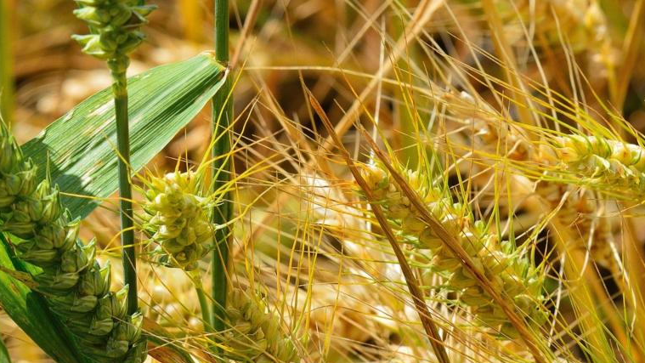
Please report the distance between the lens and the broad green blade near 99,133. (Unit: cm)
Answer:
About 29.9cm from the camera.
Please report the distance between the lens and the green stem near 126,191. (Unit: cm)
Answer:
About 27.0cm from the camera.
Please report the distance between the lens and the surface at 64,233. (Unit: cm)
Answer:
About 25.1cm from the camera.
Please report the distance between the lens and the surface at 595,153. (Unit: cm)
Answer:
About 29.5cm from the camera.
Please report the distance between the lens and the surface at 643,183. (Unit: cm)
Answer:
About 29.7cm from the camera.
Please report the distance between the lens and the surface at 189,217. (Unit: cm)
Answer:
About 26.3cm from the camera.
